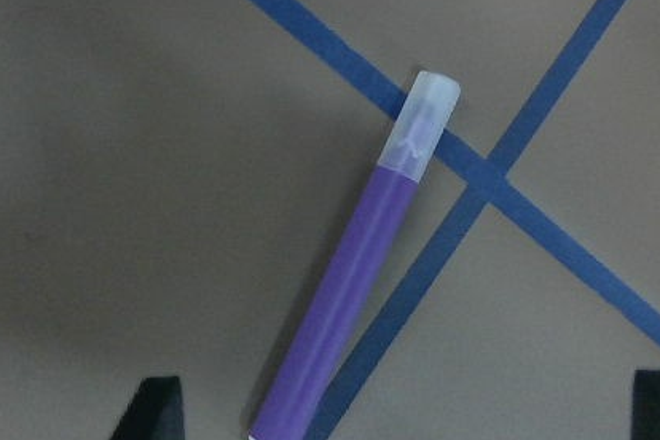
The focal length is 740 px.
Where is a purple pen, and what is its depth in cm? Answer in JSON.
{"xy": [275, 434], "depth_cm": 22.8}
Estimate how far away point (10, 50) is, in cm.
21.2
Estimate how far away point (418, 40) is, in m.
0.25
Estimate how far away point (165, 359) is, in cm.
22.4
